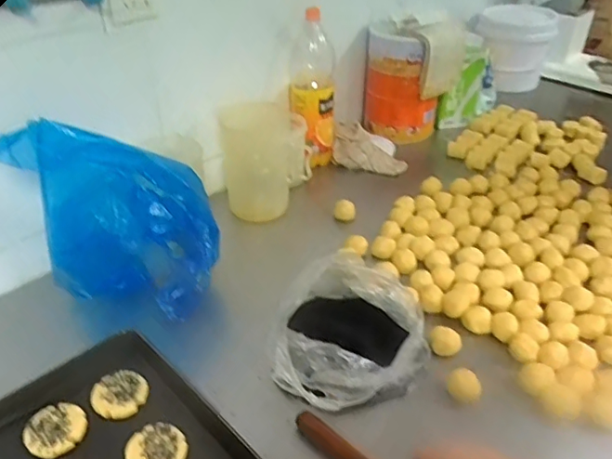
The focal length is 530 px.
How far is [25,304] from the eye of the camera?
818 millimetres

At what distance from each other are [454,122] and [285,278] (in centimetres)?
61.1

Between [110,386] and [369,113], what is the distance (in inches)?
35.21

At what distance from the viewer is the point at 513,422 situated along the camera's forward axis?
683mm

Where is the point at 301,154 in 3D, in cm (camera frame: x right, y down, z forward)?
(-0.9, -14.9, 105.6)

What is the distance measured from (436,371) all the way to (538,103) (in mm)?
1253

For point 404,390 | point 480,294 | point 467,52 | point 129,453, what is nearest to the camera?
point 129,453

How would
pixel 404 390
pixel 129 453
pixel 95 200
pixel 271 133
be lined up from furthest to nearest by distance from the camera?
pixel 271 133 > pixel 95 200 > pixel 404 390 > pixel 129 453

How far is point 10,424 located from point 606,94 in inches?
68.41

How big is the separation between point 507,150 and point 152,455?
3.223 feet

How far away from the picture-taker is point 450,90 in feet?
4.092

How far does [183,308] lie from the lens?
0.797 m

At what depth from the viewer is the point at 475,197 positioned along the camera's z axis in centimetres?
104.6

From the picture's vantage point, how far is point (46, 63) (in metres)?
0.787

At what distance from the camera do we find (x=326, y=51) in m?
1.061

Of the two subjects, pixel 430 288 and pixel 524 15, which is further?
pixel 524 15

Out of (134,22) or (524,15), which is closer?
(134,22)

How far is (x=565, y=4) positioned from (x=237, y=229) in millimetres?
1314

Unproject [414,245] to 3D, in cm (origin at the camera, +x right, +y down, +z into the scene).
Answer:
(18.7, 2.8, 91.6)

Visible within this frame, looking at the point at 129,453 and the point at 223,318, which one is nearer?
the point at 129,453

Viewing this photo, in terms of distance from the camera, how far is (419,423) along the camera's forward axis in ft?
2.207

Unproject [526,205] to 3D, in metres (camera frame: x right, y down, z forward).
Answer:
(0.424, -0.046, 1.027)

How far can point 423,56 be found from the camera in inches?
44.46
